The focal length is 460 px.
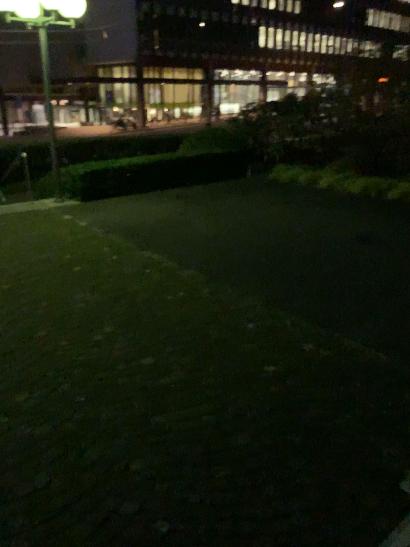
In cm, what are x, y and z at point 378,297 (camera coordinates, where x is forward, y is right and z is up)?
(468, 177, -30)

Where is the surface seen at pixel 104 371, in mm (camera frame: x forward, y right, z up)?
(3408, -740, -775)

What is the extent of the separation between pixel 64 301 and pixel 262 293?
204 cm

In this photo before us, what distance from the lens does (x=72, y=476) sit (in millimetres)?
2488

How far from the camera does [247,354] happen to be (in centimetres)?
364

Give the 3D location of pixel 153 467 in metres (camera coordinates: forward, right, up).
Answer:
(2.53, -0.28, -1.10)

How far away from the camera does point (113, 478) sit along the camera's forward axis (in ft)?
8.08

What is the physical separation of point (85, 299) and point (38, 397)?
1.60 metres

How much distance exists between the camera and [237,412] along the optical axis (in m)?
2.97

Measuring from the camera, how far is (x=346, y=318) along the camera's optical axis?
426 cm

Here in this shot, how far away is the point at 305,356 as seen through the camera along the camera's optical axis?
11.9 feet

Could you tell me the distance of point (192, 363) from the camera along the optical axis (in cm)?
352

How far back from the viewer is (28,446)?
2.70 metres

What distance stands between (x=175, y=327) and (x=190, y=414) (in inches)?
48.3

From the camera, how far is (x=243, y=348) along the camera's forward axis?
374cm

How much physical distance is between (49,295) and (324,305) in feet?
9.21
